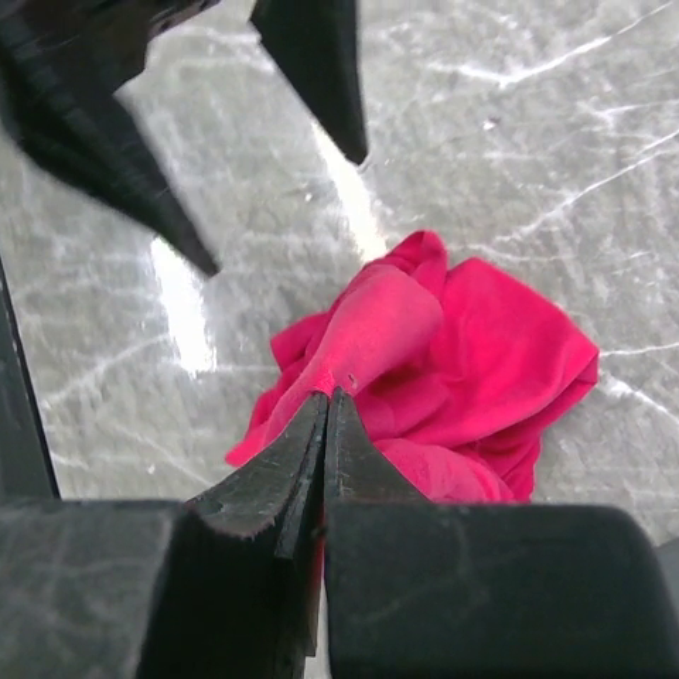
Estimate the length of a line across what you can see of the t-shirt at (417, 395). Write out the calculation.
Physical size: about 20.1 cm
Opposite edges: (290, 326), (536, 460)
Size in the image = sqrt((536 - 290)^2 + (460 - 326)^2) = 280 px
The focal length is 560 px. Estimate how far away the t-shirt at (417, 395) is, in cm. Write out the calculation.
Depth = focal length * physical size / size in the image = 560 * 20.1 / 280 = 40.2 cm
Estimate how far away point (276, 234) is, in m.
0.446
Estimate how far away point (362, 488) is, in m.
0.084
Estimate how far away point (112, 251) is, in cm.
44.9
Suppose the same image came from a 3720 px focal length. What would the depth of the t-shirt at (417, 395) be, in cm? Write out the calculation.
Depth = focal length * physical size / size in the image = 3720 * 20.1 / 280 = 267.0 cm
